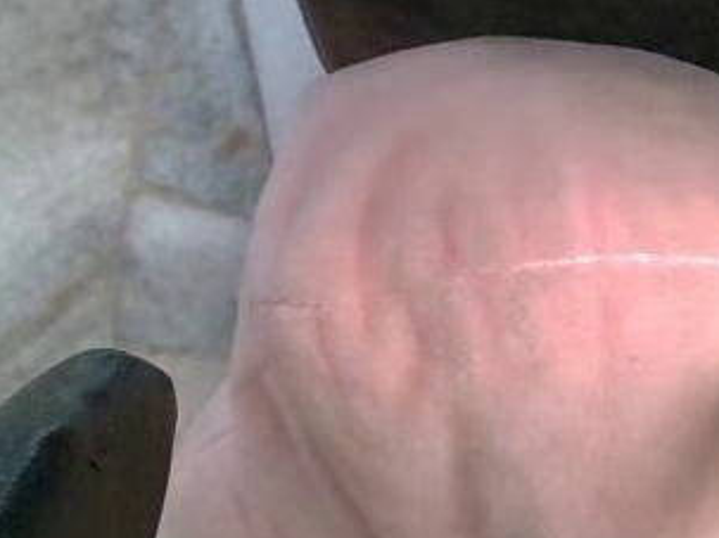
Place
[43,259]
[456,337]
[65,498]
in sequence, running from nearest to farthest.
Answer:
[65,498]
[456,337]
[43,259]

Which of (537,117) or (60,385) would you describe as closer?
(60,385)

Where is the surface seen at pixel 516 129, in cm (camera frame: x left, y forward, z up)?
(-2.0, 12.0, 1.7)

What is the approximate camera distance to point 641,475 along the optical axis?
0.110 meters

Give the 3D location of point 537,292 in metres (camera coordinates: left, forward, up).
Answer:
(-0.020, 0.106, -0.003)

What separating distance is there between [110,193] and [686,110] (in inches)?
14.63

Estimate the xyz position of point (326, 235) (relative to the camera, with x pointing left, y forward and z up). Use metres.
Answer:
(0.004, 0.117, 0.004)

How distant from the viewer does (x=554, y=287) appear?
106 millimetres

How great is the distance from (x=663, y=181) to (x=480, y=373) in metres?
0.032

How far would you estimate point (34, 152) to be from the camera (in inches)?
18.24

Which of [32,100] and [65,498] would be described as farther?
[32,100]

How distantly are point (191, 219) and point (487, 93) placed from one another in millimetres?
349

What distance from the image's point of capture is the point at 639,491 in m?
0.111

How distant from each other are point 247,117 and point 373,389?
38.0cm

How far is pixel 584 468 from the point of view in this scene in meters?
0.110

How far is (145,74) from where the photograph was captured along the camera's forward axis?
475mm

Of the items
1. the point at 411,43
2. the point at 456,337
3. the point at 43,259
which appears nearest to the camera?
the point at 456,337

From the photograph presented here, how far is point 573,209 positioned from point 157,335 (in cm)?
36.4

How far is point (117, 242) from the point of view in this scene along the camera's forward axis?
17.92 inches

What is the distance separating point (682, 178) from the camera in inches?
4.43

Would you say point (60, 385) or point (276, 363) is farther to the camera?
point (276, 363)

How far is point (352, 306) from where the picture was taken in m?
0.111

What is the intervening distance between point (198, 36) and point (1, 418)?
1.393 ft
